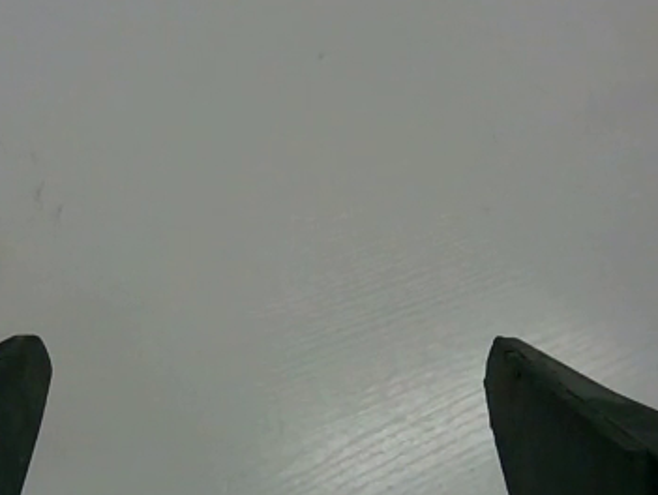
1. Quick one: depth of the surface at (598, 308)? I need it in inches. Leave out the unit.
15.6
2. What distance is the surface at (278, 21) from the camera at? I need it in inches. Leave out the unit.
17.5
3. Range to the surface at (231, 278)? I need it in inches. Leave out the unit.
14.8
